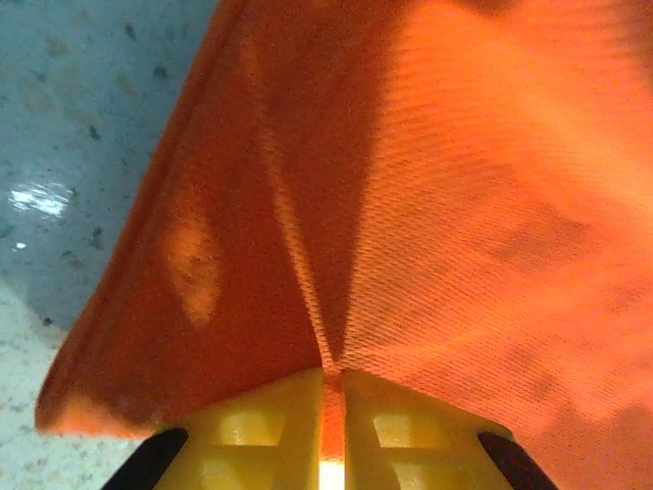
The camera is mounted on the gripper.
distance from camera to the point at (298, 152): 6.8 cm
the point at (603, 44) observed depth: 7.4 cm
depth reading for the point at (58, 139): 5.9 cm
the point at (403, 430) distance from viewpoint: 7.1 cm
